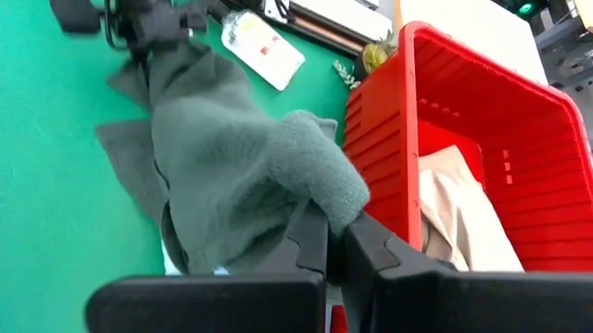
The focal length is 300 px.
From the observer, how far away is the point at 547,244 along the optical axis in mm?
558

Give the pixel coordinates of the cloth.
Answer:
[251,176]

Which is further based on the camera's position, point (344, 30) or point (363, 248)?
point (344, 30)

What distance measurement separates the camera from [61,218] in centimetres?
37.5

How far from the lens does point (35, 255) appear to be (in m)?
0.35

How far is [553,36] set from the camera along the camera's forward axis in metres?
2.14

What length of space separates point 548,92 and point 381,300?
0.73 metres

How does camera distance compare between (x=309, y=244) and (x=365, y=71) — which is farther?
(x=365, y=71)

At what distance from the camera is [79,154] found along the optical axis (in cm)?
40.5

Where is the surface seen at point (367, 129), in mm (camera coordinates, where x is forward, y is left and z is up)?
(526, -125, 66)

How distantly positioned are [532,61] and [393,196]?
40.24 inches

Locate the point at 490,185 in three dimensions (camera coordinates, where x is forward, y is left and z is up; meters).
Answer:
(0.696, -0.454, -0.042)

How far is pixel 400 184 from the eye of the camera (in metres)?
0.38

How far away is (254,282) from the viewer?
3.5 centimetres

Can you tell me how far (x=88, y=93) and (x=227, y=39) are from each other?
24.1cm

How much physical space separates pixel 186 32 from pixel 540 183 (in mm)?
702

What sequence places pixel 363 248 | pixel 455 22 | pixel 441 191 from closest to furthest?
pixel 363 248 → pixel 441 191 → pixel 455 22

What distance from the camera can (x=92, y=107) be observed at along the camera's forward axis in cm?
43.0
